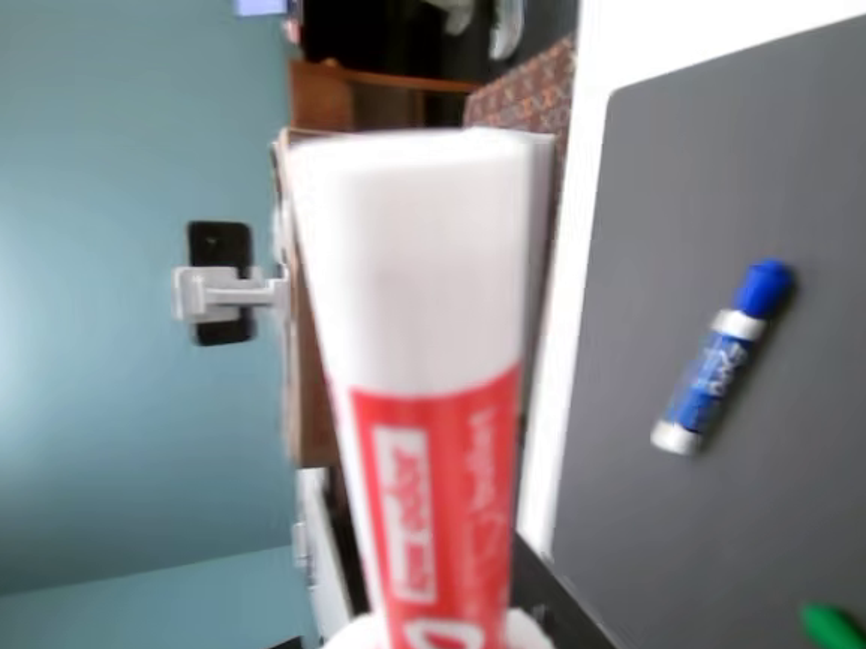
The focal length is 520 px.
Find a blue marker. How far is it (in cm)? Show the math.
Position in the image: (679, 430)
Edges: (667, 451), (776, 261)
Apparent size = sqrt((776 - 667)**2 + (451 - 261)**2) = 219 px
Physical size ~ 12.7 cm
Depth = focal length * physical size / apparent size = 520 * 12.7 / 219 = 30.2 cm
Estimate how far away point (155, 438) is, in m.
2.722
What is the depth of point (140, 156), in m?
2.333
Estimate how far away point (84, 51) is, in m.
2.146
